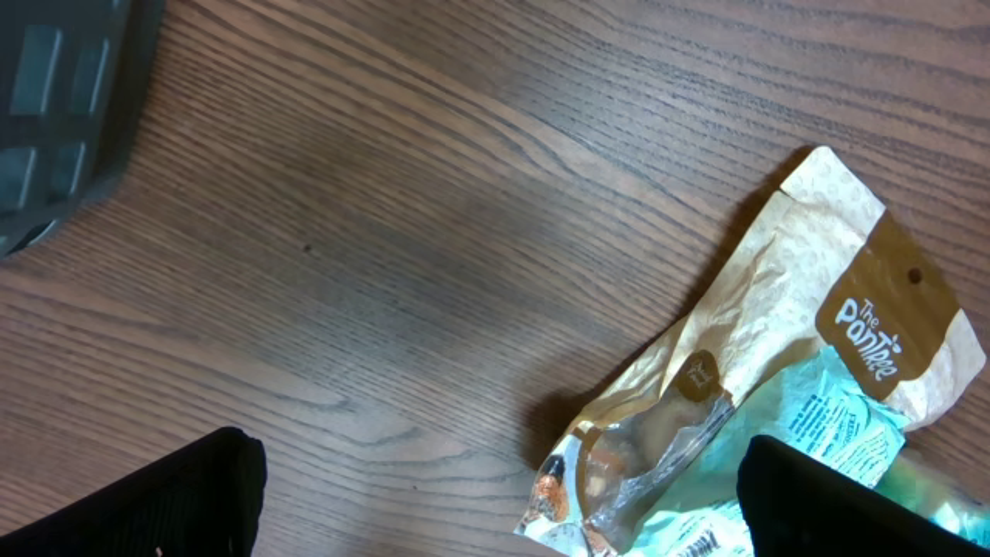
The horizontal offset in the image from the tool tip to the teal packet at (809, 409) is 12.6 cm right.
The camera's distance to the teal packet at (809, 409) comes out to 19.9 cm.
